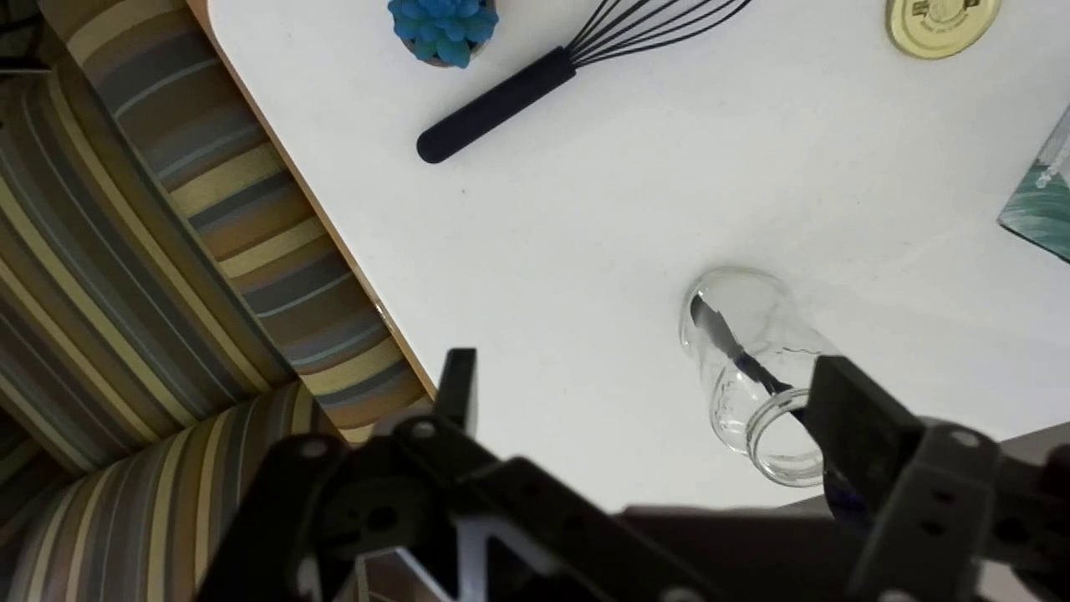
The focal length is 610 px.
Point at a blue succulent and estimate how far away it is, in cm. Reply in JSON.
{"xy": [440, 34], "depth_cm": 34.9}
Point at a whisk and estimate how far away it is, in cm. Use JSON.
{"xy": [633, 28], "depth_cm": 41.2}
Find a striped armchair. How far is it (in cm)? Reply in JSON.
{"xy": [198, 344], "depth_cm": 79.2}
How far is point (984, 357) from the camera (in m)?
0.508
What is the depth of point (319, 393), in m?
0.609
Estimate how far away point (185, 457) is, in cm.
77.6
